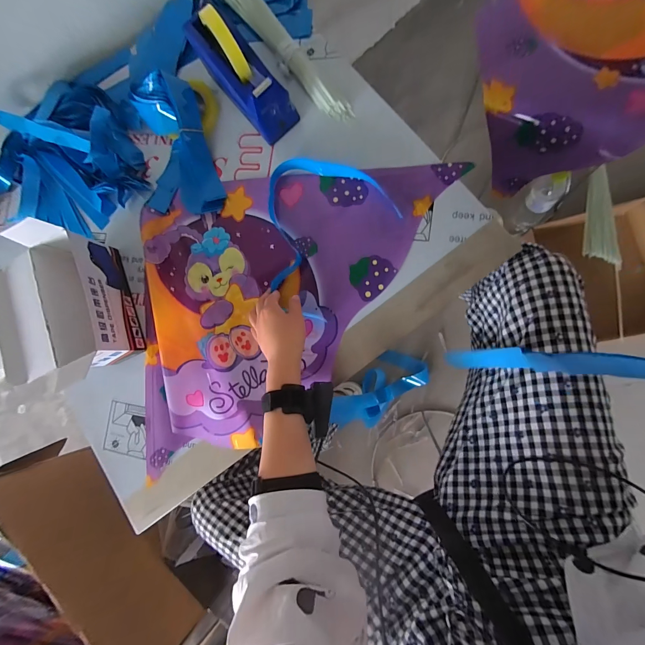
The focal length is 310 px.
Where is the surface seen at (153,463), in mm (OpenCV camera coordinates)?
(-298, 248, 554)

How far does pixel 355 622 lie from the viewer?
0.894ft

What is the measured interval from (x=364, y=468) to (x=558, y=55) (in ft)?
3.304

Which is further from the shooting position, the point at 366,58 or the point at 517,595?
the point at 366,58

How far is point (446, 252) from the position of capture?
48.6cm

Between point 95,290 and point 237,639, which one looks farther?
point 95,290

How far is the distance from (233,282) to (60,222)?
403 millimetres

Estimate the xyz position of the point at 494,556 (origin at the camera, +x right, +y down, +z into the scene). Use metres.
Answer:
(0.206, 0.280, 0.377)

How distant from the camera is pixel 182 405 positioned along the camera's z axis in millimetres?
481

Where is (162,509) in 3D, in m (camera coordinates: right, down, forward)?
(-0.293, 0.342, 0.574)

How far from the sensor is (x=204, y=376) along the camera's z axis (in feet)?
1.717

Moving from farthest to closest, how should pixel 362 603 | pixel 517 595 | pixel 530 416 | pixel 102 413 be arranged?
pixel 102 413
pixel 530 416
pixel 517 595
pixel 362 603

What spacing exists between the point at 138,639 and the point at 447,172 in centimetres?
119.7

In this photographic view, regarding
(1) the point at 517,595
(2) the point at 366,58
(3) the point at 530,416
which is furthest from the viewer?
(2) the point at 366,58

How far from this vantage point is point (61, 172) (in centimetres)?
64.2

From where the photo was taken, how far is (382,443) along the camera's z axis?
3.057ft

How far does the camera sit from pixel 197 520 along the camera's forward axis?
1.714 ft

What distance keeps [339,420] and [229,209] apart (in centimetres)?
59.6

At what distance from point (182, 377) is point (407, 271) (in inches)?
15.57

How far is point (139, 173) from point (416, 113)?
806 mm

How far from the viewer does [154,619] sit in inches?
30.39

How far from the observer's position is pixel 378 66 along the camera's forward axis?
1.001 m

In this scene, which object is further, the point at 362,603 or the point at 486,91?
the point at 486,91
